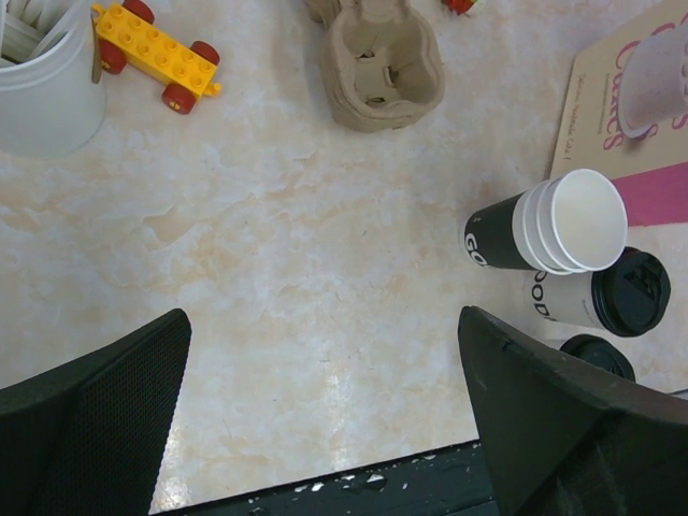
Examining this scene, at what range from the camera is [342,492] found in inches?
17.56

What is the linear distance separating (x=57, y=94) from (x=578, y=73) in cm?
59.7

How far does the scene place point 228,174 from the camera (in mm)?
427

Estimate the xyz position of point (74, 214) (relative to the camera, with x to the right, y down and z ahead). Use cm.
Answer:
(-22.3, -3.6, 37.3)

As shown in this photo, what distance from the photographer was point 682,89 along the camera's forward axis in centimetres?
47.3

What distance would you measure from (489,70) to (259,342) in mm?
418

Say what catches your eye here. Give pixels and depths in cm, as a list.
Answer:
- stick cup (32, 108): 27.9 cm

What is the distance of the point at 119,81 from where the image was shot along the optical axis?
1.295 ft

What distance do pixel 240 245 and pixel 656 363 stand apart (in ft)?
1.90

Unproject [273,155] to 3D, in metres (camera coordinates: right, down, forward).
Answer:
(-0.069, -0.099, 0.446)

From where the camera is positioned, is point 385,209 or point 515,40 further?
point 515,40

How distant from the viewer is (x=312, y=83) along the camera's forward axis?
468mm

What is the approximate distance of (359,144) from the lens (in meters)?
0.48

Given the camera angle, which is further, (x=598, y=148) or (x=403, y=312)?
(x=598, y=148)

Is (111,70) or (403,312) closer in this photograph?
(111,70)

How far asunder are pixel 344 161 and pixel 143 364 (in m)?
0.39

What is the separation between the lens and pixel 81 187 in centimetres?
37.6

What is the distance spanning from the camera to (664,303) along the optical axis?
1.547 feet
